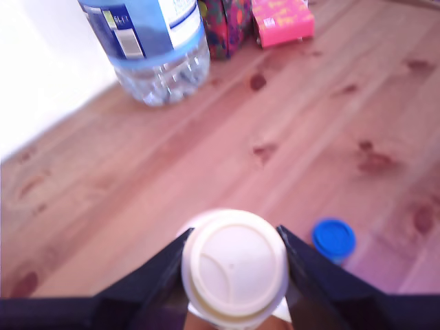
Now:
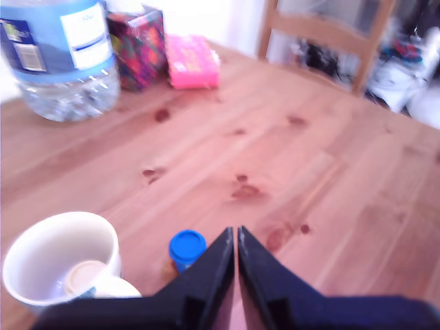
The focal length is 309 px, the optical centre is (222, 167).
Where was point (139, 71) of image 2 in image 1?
[228, 37]
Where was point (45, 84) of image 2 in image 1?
[143, 69]
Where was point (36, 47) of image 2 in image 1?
[133, 31]
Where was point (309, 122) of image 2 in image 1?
[432, 63]
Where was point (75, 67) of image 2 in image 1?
[173, 46]
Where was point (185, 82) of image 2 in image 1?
[277, 39]
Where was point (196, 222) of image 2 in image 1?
[325, 203]
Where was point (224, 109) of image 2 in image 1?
[326, 64]
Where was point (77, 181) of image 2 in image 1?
[192, 167]
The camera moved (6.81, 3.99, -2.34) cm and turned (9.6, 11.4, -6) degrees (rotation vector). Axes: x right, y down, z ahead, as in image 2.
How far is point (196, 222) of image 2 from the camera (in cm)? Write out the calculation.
Match in image 1: (325, 203)
Lens distortion: small
With the camera's turn undone = (325, 203) rotated by (-9.6, -11.4, 6) degrees = (256, 262)
Shift in x = 256 − 196 = 60 px
Pixels from centre = 256 − 222 = 34 px
Depth = (focal length × move right − pixels from centre × move ahead) ÷ shift = (309 × 6.81 − 34 × (-2.34)) ÷ 60 = (2104.29 − (-79.56)) ÷ 60 = 2183.85 ÷ 60 = 36.4 cm
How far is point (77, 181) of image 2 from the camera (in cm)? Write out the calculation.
Match in image 1: (192, 167)
Lens distortion: small
With the camera's turn undone = (192, 167) rotated by (-9.6, -11.4, 6) degrees = (124, 214)
Shift in x = 124 − 77 = 47 px
Pixels from centre = 124 − 222 = -98 px
Depth = (focal length × move right − pixels from centre × move ahead) ÷ shift = (309 × 6.81 − (-98) × (-2.34)) ÷ 47 = (2104.29 − 229.32) ÷ 47 = 1874.97 ÷ 47 = 39.9 cm
